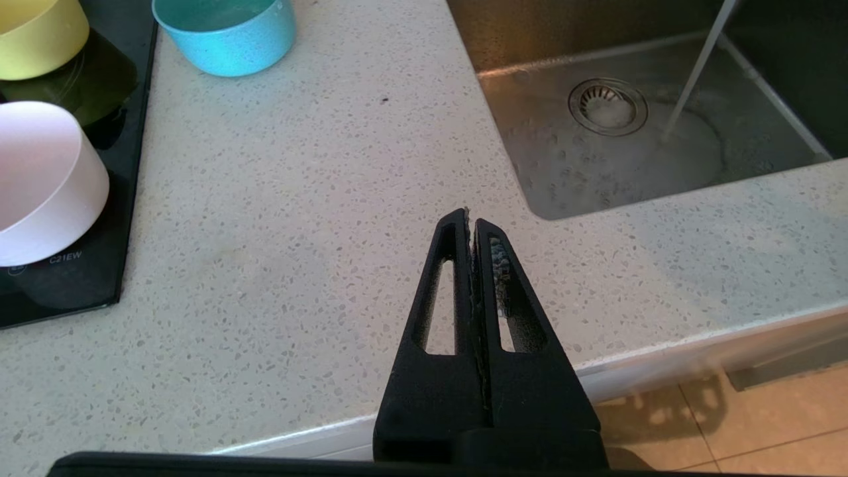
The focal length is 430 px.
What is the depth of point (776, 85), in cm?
64.4
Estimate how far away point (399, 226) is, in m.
0.309
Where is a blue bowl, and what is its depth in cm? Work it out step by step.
Location: (230, 34)
Opposite edges: (172, 38), (294, 38)
Apparent span = 294 - 172 = 122 px
True span ≈ 9.8 cm
Distance from the camera = focal length · true span / apparent span = 430 · 9.8 / 122 = 34.5 cm
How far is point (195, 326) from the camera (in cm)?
28.0
